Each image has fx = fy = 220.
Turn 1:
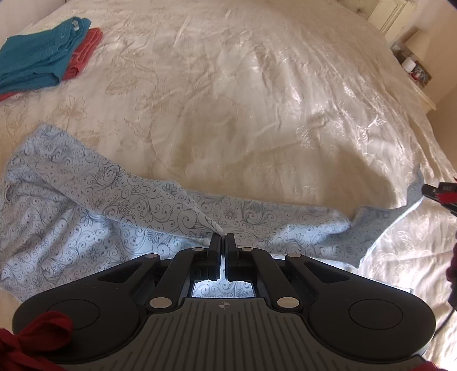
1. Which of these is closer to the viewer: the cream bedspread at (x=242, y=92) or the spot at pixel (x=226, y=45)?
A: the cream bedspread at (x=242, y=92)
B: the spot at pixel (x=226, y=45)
A
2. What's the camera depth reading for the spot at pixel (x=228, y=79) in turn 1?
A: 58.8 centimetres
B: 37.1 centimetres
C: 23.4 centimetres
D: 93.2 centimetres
B
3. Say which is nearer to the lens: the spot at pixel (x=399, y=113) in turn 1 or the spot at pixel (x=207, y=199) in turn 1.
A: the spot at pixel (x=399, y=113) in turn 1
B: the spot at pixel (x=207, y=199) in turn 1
B
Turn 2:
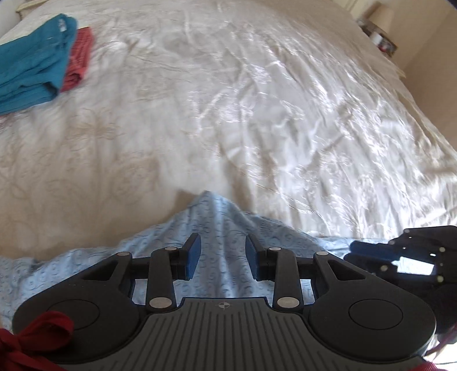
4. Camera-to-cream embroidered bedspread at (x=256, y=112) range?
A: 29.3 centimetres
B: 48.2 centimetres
A
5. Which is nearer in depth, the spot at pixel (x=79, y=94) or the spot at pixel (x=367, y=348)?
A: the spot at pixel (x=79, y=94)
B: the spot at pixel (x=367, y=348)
B
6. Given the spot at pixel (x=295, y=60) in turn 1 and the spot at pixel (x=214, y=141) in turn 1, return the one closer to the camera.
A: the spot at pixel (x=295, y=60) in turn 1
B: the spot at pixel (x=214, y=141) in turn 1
B
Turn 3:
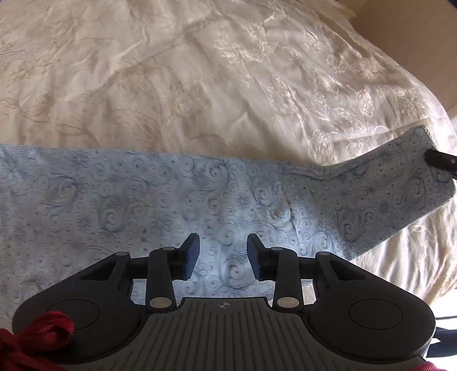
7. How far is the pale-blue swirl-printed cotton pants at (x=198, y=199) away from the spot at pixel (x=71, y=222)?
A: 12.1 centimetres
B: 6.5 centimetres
A
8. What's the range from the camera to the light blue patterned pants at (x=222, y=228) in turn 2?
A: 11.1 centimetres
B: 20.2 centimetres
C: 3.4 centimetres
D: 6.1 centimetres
B
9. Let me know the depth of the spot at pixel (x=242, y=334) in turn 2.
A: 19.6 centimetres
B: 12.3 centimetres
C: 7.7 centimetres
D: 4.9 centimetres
D
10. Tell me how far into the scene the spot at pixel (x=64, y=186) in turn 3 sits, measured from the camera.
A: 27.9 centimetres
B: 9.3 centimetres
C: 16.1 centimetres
C
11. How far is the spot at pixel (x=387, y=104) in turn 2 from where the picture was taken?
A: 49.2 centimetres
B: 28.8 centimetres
A
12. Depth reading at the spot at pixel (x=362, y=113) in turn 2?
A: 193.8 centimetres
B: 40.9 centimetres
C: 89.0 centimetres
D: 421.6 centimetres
B
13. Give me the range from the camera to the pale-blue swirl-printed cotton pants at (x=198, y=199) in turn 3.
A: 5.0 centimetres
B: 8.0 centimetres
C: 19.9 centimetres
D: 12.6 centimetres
C
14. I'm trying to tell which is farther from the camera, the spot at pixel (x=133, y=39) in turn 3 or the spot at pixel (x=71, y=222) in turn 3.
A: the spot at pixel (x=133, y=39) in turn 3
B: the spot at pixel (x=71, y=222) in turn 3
A
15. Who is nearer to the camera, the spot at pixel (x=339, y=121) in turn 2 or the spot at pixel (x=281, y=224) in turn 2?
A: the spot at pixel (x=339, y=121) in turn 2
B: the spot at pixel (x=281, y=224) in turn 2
B
